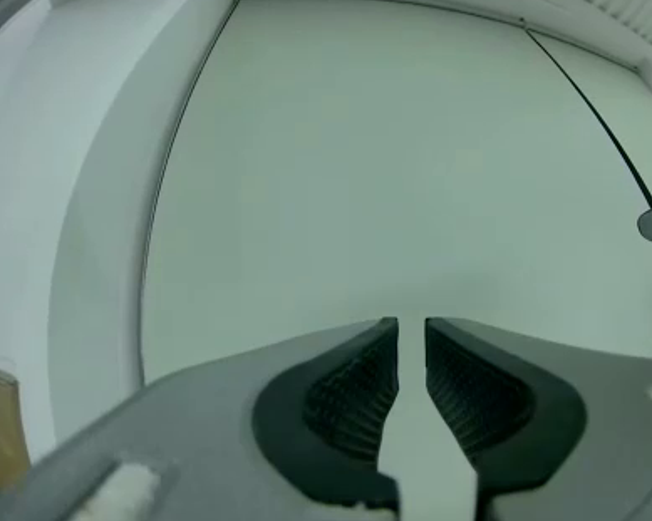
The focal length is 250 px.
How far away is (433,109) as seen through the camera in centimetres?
61.8

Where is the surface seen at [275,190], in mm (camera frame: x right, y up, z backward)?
(-117, 154, -572)

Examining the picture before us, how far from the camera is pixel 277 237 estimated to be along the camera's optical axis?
0.544m

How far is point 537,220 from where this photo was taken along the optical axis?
1.674 ft

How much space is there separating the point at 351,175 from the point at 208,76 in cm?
61.2

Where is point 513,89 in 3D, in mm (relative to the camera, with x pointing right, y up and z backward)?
(701, 651, -643)

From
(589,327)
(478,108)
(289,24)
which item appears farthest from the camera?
(289,24)

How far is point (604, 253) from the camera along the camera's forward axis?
46.5 centimetres

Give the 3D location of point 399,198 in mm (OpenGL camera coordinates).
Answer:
(165, 140, -548)

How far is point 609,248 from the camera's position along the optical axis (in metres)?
0.465

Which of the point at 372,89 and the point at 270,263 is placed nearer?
the point at 270,263

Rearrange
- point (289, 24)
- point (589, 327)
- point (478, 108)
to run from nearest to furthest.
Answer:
1. point (589, 327)
2. point (478, 108)
3. point (289, 24)

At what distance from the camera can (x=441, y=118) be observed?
0.609 meters

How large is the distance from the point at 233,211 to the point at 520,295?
67.0cm

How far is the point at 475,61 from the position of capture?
0.690 m

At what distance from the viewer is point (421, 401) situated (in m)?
0.445

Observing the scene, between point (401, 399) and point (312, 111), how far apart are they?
71.4 cm

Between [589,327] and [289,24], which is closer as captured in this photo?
[589,327]

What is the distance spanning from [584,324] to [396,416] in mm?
511

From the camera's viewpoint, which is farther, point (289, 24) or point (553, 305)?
point (289, 24)

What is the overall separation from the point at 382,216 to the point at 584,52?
6.994 ft

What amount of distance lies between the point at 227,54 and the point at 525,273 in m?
1.161

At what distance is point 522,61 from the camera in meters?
0.702
